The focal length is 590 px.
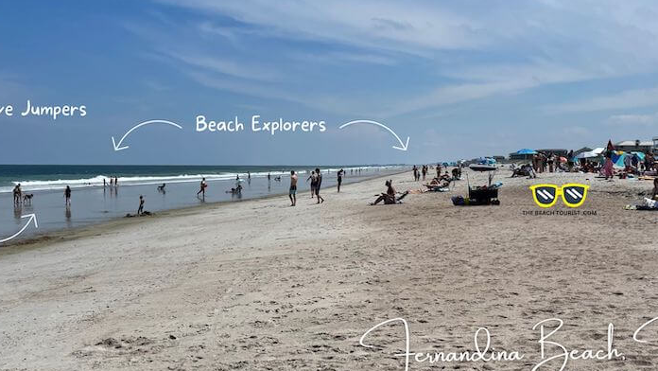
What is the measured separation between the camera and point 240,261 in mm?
12684

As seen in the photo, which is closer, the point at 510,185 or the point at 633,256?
the point at 633,256

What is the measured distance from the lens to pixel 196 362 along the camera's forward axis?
249 inches

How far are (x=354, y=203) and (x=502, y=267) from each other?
17.9 meters

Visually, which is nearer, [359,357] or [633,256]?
[359,357]

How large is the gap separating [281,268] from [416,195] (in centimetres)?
1909

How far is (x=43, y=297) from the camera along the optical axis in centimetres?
1066

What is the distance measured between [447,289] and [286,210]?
18124 mm

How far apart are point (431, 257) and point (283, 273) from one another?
2.93 m

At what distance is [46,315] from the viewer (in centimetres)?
913

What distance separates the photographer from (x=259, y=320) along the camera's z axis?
7.76 metres

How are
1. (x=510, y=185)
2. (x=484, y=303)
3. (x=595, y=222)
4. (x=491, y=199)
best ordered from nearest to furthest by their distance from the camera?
(x=484, y=303) < (x=595, y=222) < (x=491, y=199) < (x=510, y=185)

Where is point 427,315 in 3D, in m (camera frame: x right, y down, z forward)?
(1.26, 1.65, 7.47)

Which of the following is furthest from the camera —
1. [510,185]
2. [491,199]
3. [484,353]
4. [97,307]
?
[510,185]

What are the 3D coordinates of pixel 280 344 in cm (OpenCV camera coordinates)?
(-55, 181, 675)

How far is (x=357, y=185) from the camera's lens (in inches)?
2197

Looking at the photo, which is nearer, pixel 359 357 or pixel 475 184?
pixel 359 357

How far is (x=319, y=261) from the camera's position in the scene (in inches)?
464

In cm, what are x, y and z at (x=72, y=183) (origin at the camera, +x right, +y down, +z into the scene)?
(-3344, -31, 7713)

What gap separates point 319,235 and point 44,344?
922 cm

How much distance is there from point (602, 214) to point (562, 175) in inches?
768

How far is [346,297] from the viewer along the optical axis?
8636 millimetres

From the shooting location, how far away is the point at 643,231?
13.9 meters
